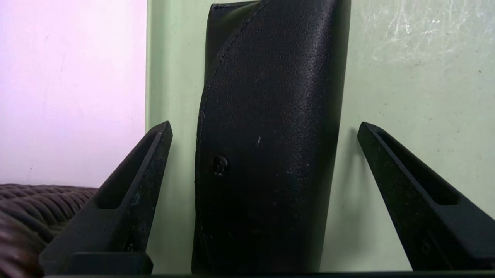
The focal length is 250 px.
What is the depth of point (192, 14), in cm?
14.8
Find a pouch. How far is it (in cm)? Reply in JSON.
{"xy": [267, 135], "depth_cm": 11.0}
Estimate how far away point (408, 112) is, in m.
0.125
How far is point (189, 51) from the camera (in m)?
0.150
